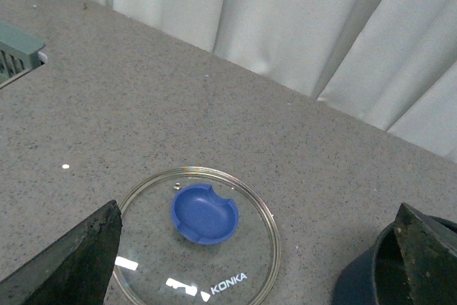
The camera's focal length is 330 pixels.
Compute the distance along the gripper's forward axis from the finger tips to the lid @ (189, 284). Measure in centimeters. 11.8
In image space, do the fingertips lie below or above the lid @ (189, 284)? above
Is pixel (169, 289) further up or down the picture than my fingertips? down
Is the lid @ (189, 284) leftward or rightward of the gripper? left
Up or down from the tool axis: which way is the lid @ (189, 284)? down
